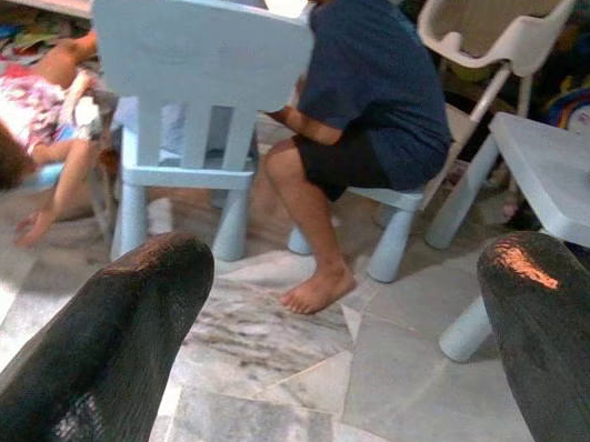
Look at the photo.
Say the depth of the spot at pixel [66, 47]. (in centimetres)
I'd say 132.3 centimetres.
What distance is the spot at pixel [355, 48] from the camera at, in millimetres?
Approximately 941 millimetres.
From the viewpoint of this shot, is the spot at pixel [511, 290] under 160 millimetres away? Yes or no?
Yes
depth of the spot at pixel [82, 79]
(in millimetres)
It's 1215 millimetres away.
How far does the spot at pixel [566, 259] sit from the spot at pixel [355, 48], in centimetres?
Roughly 93.6 centimetres in a straight line.
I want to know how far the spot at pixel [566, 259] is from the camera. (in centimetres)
The camera is 8.2 centimetres from the spot at pixel [566, 259].
